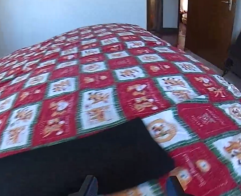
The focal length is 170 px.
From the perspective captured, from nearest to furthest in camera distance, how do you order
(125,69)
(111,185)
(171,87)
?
(111,185) < (171,87) < (125,69)

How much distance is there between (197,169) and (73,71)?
45.9 centimetres

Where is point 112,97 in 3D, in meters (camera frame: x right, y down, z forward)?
(-0.018, -0.001, 0.378)

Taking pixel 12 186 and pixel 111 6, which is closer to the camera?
pixel 12 186

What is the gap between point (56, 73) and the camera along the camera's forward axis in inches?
20.67

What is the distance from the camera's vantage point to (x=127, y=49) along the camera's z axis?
2.158 ft

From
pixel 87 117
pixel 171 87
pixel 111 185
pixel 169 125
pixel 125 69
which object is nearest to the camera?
pixel 111 185

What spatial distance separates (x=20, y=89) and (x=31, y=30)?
1842 mm

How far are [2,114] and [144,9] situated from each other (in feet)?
7.30

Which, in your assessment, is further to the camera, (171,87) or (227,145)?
(171,87)

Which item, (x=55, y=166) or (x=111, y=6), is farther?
(x=111, y=6)

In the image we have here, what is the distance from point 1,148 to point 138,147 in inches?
11.22

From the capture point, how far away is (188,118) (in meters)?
0.29

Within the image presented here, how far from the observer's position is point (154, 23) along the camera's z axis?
3.71 m

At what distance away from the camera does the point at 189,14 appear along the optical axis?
2.34m

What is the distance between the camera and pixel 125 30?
0.97 metres

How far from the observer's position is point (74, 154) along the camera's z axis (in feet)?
0.82

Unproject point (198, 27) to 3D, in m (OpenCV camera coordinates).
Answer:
(1.168, -1.167, 2.249)

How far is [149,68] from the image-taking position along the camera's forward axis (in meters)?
0.49

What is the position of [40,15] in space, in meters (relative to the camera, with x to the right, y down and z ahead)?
(-1.015, -1.127, 1.784)

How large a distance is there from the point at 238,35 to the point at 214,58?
0.55 m

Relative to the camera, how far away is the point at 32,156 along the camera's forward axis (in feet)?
0.83

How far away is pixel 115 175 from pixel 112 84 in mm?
261
